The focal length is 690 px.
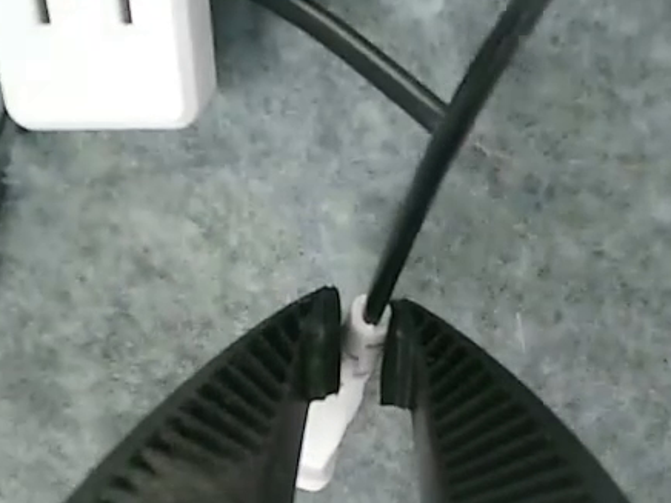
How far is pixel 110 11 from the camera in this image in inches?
4.20

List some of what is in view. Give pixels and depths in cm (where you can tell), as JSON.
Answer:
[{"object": "black cord", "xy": [487, 69]}, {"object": "thin white plug", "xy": [337, 409], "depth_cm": 13.6}]

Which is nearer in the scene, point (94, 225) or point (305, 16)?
point (305, 16)

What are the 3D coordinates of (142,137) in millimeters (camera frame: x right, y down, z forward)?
(-36, -22, 136)

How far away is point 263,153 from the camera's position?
135 millimetres

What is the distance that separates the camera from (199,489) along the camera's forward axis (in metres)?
0.087

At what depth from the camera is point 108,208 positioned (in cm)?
14.1

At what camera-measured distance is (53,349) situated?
0.152 m

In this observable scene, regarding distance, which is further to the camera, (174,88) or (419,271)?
(419,271)

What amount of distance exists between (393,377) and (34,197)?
0.255 ft

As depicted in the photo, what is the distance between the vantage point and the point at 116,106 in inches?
4.43

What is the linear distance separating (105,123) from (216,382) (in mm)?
45

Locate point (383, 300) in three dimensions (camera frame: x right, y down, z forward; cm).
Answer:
(0.9, 0.9, 12.7)

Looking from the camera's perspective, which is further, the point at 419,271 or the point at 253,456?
the point at 419,271

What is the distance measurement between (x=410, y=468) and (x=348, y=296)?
0.042 m

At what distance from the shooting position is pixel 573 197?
0.132 metres

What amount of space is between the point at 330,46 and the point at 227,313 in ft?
0.193

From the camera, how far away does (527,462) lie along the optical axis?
9.0cm
